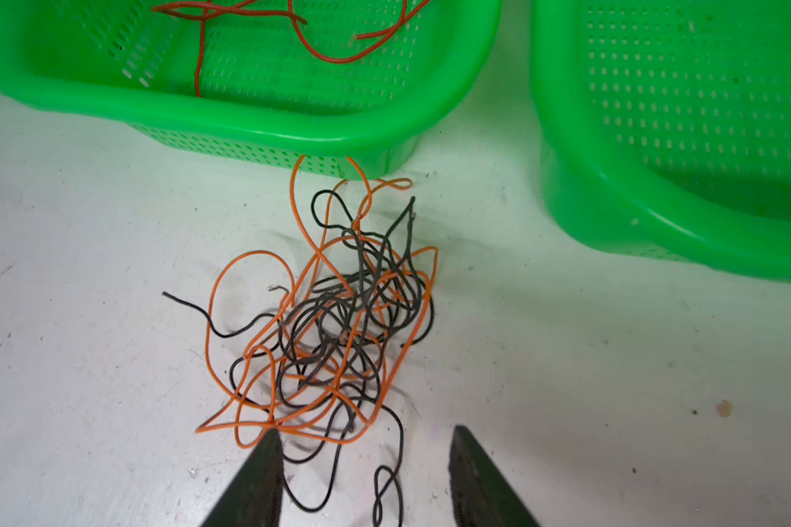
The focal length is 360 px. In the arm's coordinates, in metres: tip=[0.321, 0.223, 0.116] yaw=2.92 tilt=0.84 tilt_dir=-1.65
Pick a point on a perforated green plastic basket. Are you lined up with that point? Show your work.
Perforated green plastic basket: pixel (709, 39)
Where the gripper would land, going straight down: (386, 416)
Offset right in the picture ~ 0.210 m
Offset up in the picture ~ 0.204 m
Picture right, in the arm's axes = (cos(yaw), sin(yaw)) = (cos(2.92), sin(2.92)) = (-0.976, 0.220)
Picture up, in the arm's axes = (-sin(yaw), cos(yaw)) = (-0.220, -0.976)
Move = offset right * picture right + offset up * picture up = 0.210 * (-0.976, 0.220) + 0.204 * (-0.220, -0.976) = (-0.250, -0.153) m
Goal = tip + move = (0.321, 0.223) + (-0.250, -0.153) = (0.071, 0.070) m
Distance to move = sqrt((-0.250)**2 + (-0.153)**2) = 0.293 m
Lined up (within 0.02 m)? 0.293 >= 0.02, so no
